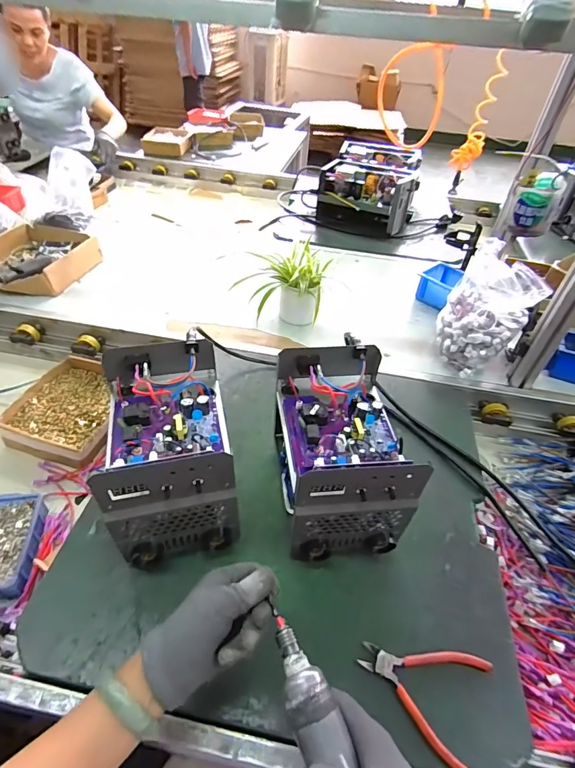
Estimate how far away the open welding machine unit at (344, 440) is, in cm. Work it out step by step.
Edges: (355, 345), (355, 550)
Real span ≈ 28.8 cm
Span in the image = 550 − 345 = 205 px
Focal length ≈ 410 px
Distance = focal length × real span ÷ span in the image = 410 × 28.8 ÷ 205 = 57.6 cm
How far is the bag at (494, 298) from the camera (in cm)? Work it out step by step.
Edges: (522, 264), (445, 360)
Real span ≈ 25.5 cm
Span in the image = √((522 − 445)² + (360 − 264)²) = 123 px
Distance = focal length × real span ÷ span in the image = 410 × 25.5 ÷ 123 = 85.0 cm
